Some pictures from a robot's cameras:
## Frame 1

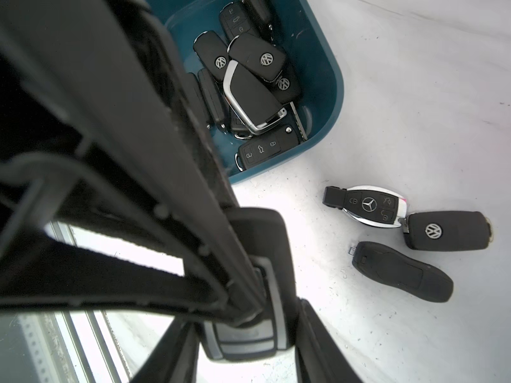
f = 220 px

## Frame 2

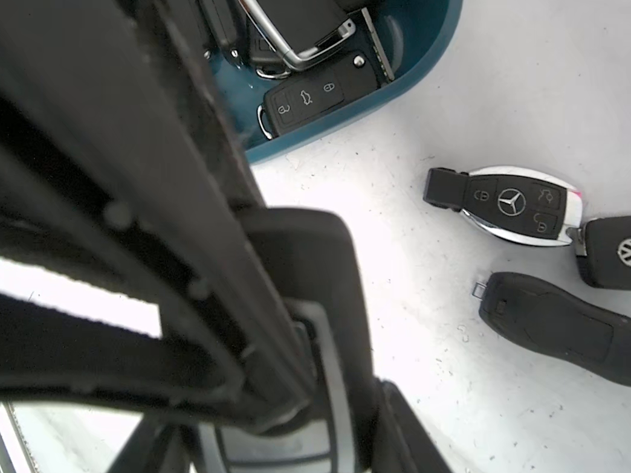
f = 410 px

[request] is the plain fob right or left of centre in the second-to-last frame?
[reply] Right.
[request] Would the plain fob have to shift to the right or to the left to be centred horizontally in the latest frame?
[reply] Left.
